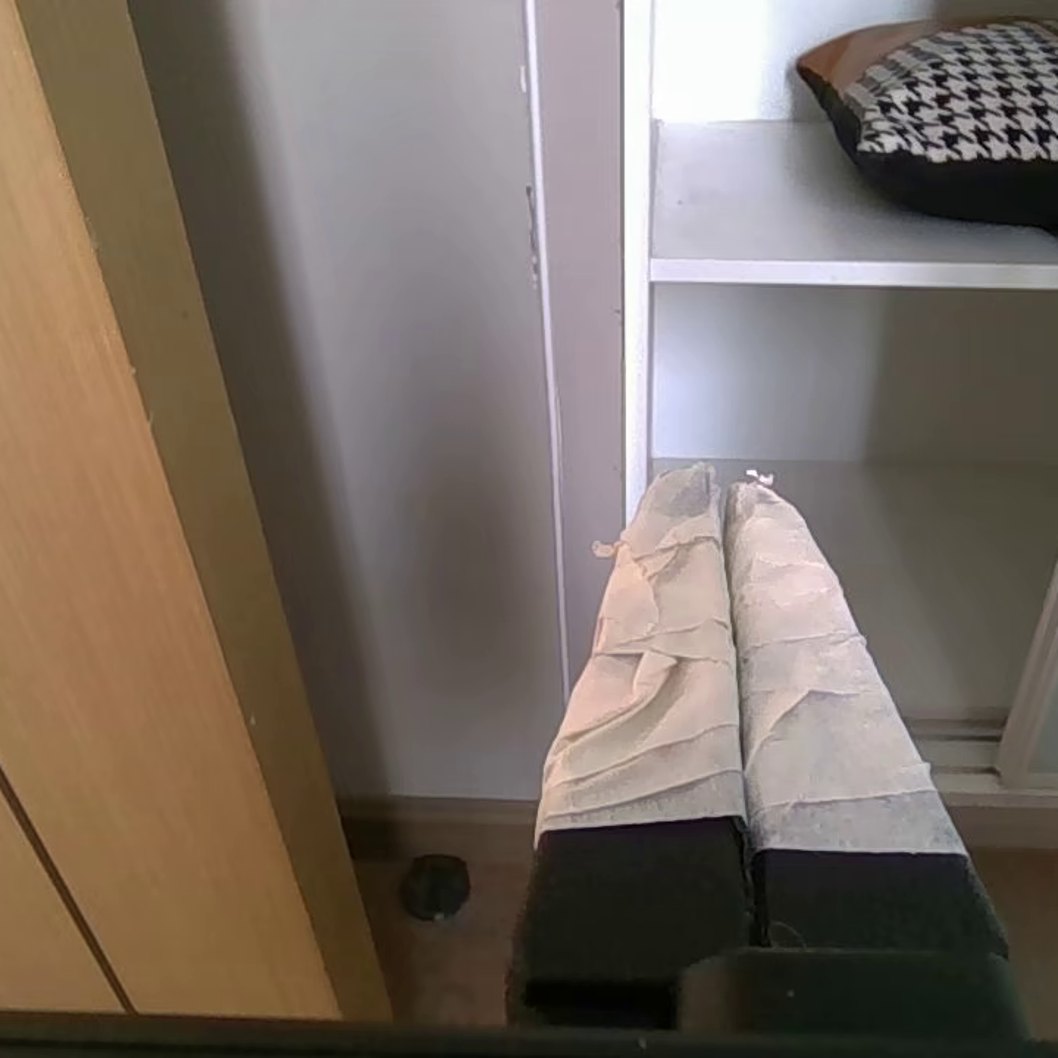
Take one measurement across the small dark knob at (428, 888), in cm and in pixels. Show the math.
Physical size ~ 6.3 cm
Edges: (398, 888), (470, 888)
Apparent size = 470 - 398 = 72 px
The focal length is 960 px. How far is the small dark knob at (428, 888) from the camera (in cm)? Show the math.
Distance from the camera = focal length * physical size / apparent size = 960 * 6.3 / 72 = 84.0 cm
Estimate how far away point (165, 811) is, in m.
0.432
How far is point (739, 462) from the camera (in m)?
1.311
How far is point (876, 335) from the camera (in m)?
1.212
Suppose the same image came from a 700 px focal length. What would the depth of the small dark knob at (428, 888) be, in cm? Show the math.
Distance from the camera = focal length * physical size / apparent size = 700 * 6.3 / 72 = 61.2 cm
